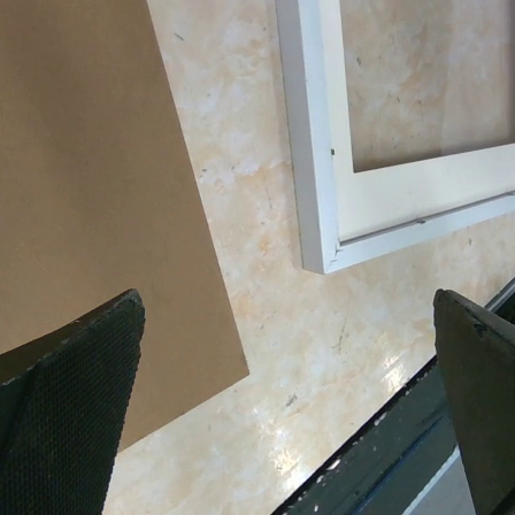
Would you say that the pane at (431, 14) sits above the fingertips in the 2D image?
yes

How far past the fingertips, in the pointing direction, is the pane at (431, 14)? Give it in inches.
14.4 in

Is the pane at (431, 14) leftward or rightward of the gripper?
right

